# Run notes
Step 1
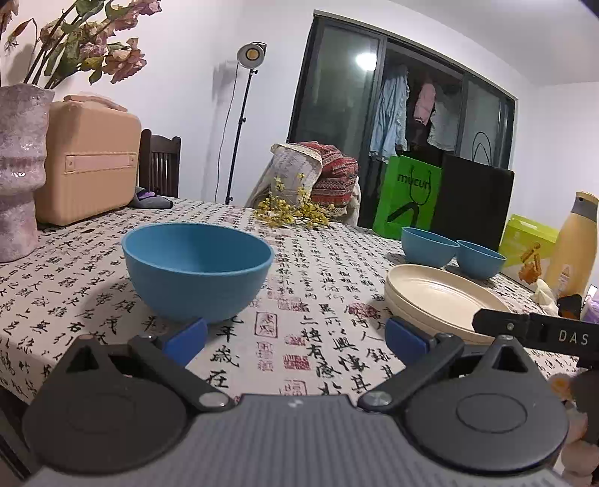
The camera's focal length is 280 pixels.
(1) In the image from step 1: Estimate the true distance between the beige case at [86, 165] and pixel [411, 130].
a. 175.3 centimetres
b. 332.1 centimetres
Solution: b
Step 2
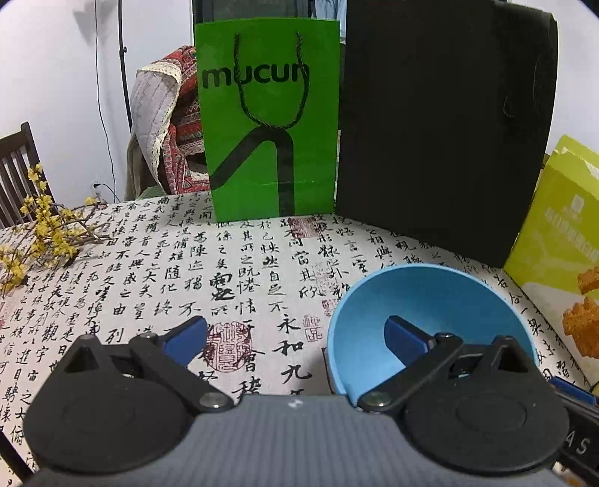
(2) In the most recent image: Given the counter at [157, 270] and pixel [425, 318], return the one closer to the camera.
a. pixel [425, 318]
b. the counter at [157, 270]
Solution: a
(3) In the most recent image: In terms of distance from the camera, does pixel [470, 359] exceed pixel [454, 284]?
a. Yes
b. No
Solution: b
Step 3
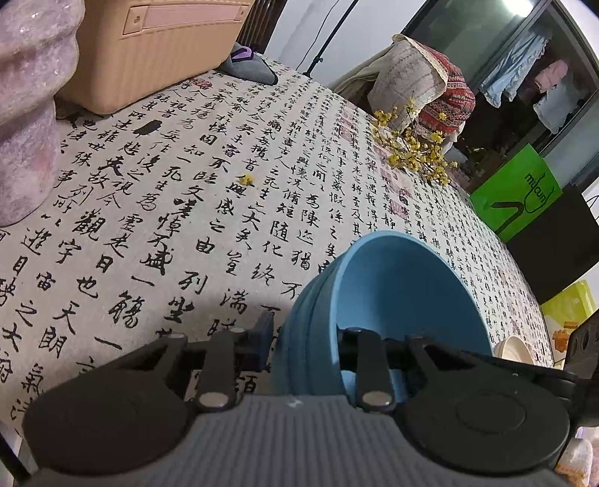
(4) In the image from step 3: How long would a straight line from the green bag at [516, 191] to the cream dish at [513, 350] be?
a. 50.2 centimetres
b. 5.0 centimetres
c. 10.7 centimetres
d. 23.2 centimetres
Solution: a
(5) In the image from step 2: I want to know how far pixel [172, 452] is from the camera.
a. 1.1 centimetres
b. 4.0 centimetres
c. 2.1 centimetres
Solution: b
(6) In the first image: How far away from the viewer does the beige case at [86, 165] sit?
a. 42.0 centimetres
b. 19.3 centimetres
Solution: a
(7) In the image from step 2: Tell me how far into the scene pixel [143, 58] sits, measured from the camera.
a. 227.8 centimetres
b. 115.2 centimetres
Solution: b
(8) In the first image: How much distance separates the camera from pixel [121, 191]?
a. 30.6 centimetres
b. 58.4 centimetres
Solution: b
